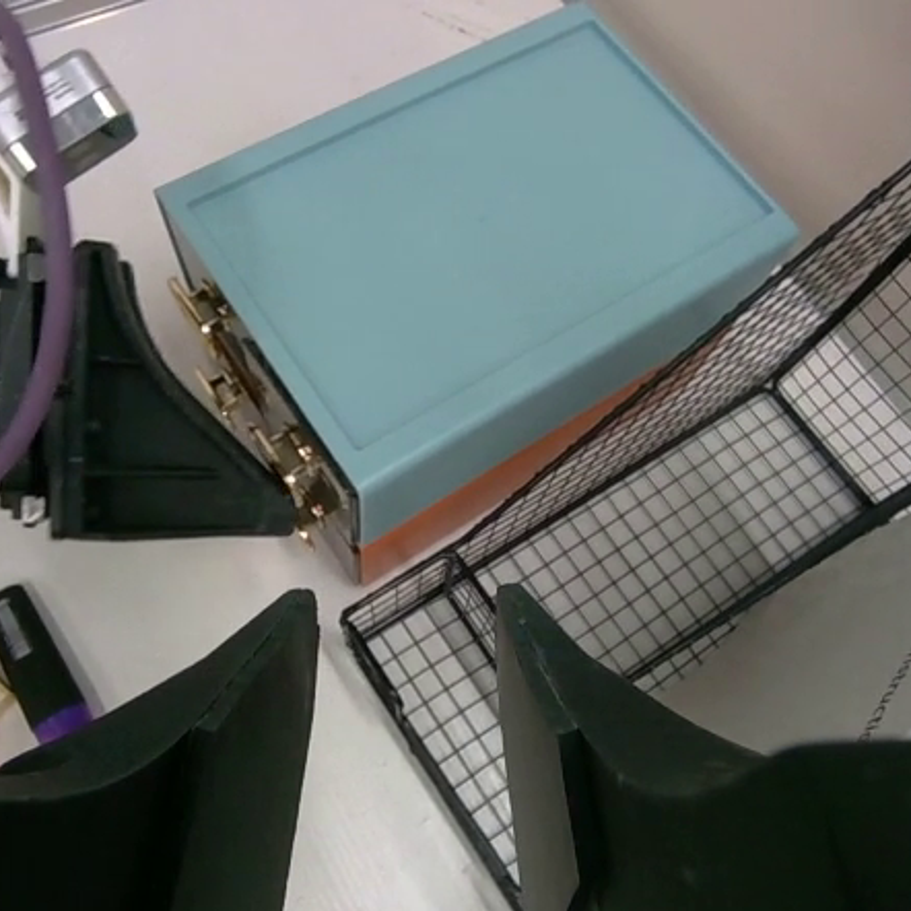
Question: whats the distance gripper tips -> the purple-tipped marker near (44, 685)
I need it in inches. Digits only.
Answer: 12.3

